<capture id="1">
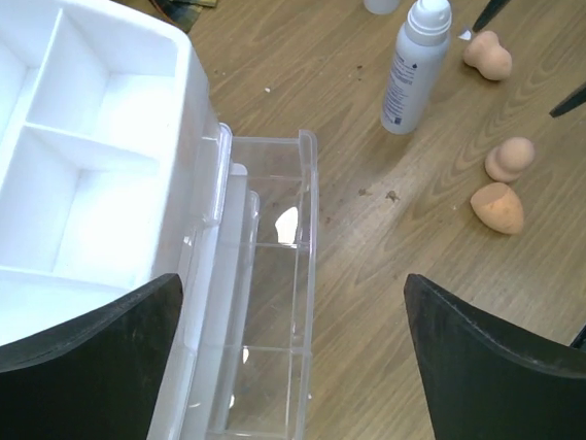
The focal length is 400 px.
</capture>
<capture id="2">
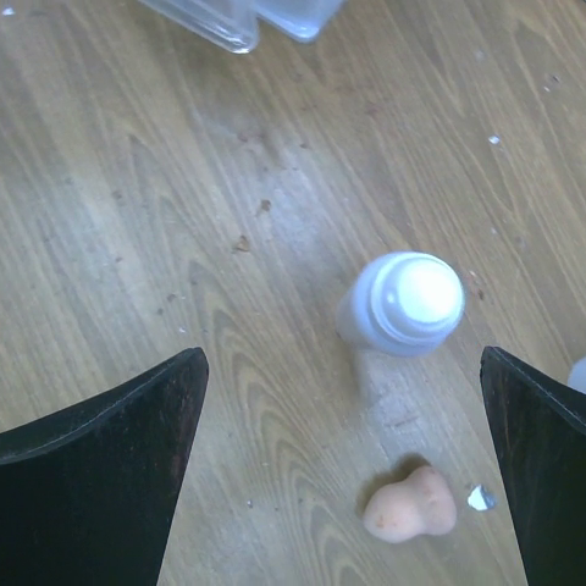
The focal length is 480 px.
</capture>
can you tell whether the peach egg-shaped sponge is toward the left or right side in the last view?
right
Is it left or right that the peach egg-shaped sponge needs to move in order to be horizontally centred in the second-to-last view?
left
